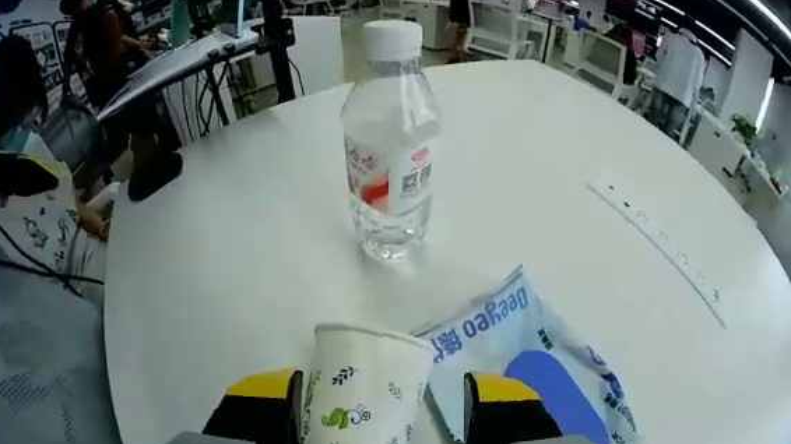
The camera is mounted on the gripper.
### Which way, left or right, should the view swing so the shot moves off the white power strip and onto the white paper cup?
left

### Under the convention that brightness falls off with distance from the lens in a depth image, which object shows up more dimly, the white paper cup or the white power strip?
the white power strip

### If a scanner moves across this frame left to right, which of the white paper cup or the white power strip gets scanned earlier?
the white paper cup

### If a sonar at the camera pinged, whose echo would come back first, the white power strip or the white paper cup?
the white paper cup

